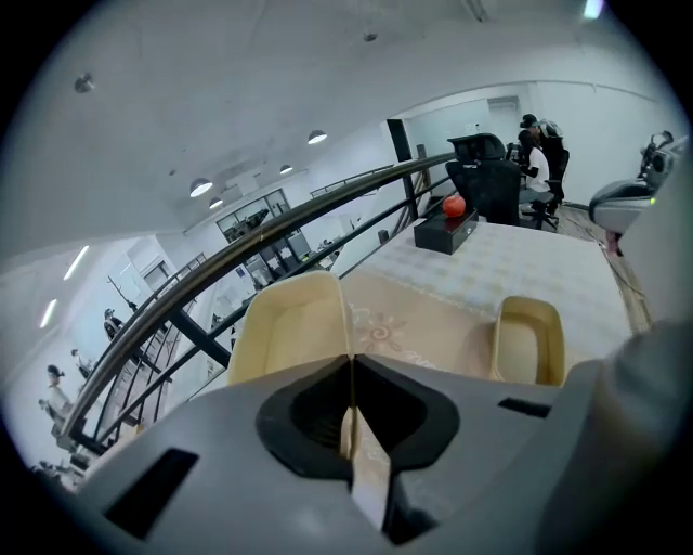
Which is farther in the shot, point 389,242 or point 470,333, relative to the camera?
point 389,242

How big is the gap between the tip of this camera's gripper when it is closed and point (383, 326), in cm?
25.7

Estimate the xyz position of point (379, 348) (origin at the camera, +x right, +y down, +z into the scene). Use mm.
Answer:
(63, 148, 309)

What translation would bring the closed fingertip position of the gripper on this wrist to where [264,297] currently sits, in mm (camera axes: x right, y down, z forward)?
(-94, -30, 48)

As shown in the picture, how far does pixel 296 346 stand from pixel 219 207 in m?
6.647

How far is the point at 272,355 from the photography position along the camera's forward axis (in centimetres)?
15.2

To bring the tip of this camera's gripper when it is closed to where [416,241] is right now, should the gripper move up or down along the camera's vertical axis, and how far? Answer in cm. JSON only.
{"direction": "up", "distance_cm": 17.6}

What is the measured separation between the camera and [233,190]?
4.522 m

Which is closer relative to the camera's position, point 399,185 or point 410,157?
point 399,185

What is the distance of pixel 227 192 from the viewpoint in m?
4.434

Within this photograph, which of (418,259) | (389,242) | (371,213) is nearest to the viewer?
(418,259)

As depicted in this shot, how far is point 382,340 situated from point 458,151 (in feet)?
3.504

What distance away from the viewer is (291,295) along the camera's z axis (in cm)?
16.1

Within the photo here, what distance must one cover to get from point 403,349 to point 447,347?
0.271ft

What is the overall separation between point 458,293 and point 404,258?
0.756ft

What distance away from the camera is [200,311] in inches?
107.67

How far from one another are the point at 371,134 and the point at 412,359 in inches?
211.05

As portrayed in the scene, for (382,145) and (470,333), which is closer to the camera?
(470,333)

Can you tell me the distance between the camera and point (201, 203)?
4006mm

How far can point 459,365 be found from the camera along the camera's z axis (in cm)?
22.2

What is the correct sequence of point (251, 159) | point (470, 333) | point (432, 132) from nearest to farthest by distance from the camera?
1. point (470, 333)
2. point (432, 132)
3. point (251, 159)

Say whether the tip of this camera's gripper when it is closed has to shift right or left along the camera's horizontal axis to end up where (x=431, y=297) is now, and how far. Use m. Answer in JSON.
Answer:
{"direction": "right", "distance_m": 0.191}

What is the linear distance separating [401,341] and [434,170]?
14.549 ft

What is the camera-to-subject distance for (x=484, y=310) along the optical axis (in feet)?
0.915

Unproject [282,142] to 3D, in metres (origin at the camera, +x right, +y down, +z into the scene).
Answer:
(-2.088, -4.187, 4.135)

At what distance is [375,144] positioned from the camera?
385.4cm

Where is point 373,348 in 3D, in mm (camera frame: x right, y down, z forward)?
(51, 150, 315)
